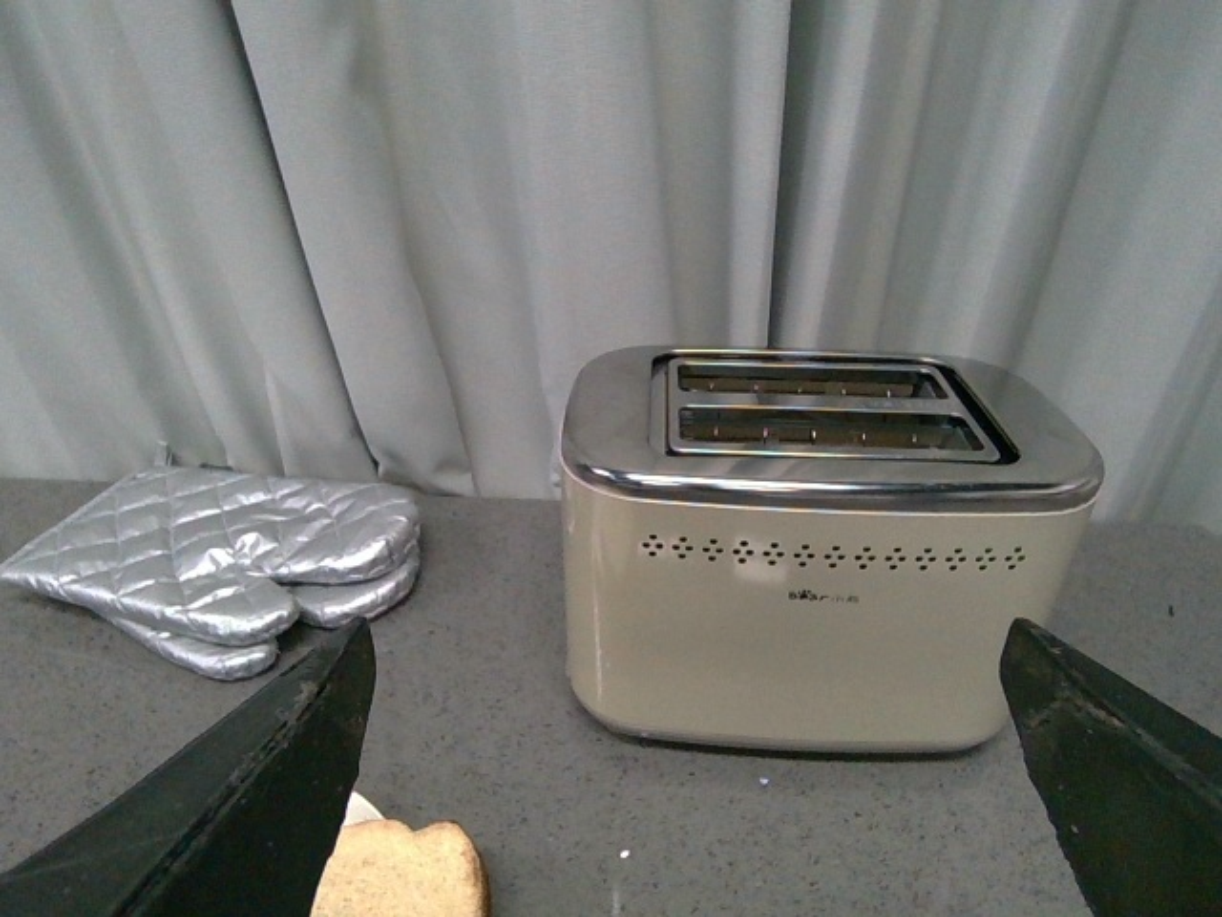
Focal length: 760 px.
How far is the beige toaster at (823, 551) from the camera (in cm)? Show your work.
Real size ≈ 23.3 cm
Edge pixels: (564, 544), (1070, 559)
Size in the image = √((1070 − 564)² + (559 − 544)²) = 506 px
Depth = focal length × real size ÷ size in the image = 760 × 23.3 ÷ 506 = 35.0 cm
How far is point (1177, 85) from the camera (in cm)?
47.6
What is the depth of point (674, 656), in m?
0.38
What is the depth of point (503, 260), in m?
0.56
